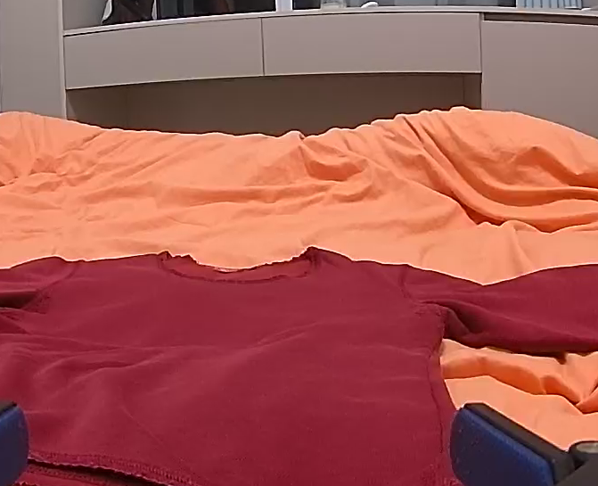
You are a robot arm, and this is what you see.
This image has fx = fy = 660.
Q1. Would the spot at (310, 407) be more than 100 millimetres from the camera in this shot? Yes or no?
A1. Yes

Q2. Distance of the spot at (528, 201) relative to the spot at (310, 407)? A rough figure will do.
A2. 78 centimetres

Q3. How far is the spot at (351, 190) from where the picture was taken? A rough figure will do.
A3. 109 centimetres

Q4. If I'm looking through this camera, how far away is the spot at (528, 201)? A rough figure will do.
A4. 98 centimetres

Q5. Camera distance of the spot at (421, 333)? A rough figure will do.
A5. 50 centimetres

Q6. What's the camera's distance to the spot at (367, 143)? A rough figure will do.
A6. 116 centimetres

